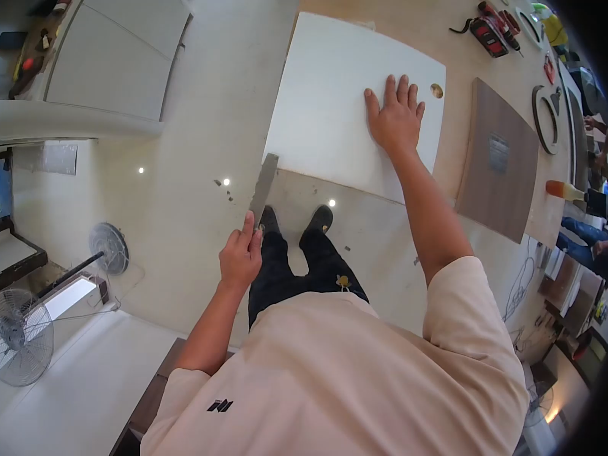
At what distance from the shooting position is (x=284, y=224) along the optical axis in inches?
48.43

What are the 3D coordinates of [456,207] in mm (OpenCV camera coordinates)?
(365, -48, 469)

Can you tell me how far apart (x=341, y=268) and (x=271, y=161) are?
0.496 m

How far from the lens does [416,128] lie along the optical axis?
1.246 feet

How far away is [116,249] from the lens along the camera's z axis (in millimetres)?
1193

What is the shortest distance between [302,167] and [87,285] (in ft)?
5.919

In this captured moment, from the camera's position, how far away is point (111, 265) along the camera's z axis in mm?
1212

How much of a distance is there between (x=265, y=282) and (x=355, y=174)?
40.7 cm

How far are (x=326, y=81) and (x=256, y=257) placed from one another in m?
0.364

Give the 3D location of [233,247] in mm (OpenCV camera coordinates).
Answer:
(-129, 36, 416)

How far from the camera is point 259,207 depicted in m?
0.425

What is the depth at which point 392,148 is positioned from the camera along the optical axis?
0.373 meters

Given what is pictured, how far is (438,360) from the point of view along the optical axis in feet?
0.617

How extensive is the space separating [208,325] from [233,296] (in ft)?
0.241

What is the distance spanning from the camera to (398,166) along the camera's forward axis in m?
0.366

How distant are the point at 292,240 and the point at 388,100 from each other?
942 mm

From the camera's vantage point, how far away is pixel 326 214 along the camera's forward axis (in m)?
1.217

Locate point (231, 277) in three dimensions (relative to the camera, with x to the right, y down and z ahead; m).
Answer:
(-0.133, 0.093, 0.416)
